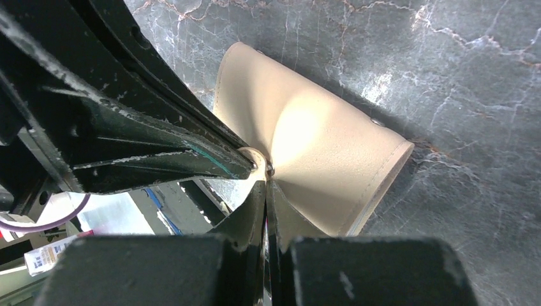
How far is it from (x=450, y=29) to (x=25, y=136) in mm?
150

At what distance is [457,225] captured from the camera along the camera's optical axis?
10.4cm

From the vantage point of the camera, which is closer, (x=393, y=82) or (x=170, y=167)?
(x=393, y=82)

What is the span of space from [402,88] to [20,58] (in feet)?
0.411

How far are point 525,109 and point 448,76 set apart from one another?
24 millimetres

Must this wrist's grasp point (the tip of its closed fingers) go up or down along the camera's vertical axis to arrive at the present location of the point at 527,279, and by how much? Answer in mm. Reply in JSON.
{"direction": "down", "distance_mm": 26}

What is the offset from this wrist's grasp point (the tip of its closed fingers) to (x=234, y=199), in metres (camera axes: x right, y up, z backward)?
(-0.025, -0.017, -0.058)

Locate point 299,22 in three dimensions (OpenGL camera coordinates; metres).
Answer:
(0.014, 0.063, -0.131)

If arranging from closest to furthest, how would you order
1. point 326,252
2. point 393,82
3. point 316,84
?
point 326,252
point 393,82
point 316,84

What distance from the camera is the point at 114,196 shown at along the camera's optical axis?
1.476ft

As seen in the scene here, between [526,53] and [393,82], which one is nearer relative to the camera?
[526,53]

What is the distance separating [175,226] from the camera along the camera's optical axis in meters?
0.297

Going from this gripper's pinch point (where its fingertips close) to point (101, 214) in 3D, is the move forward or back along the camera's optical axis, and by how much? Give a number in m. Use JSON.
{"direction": "forward", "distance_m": 0.408}

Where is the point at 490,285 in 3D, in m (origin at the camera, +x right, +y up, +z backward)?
(0.082, -0.049, -0.102)

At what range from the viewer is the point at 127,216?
1.377ft

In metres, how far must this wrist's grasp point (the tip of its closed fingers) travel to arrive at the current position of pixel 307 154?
0.033

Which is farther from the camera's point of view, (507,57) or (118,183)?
(118,183)

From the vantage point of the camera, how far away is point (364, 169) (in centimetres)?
11.1

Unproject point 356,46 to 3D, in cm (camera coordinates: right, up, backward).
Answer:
(3.7, 4.5, -11.5)

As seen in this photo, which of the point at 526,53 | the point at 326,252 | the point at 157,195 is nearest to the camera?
the point at 326,252

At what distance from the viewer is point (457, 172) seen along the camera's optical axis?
100 mm

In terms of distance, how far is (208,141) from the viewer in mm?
123

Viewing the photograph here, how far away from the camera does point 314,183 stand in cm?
12.9

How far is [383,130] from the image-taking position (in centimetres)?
11.2

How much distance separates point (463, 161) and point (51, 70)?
133 millimetres

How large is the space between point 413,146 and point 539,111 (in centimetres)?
3.6

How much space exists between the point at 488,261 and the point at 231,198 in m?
0.155
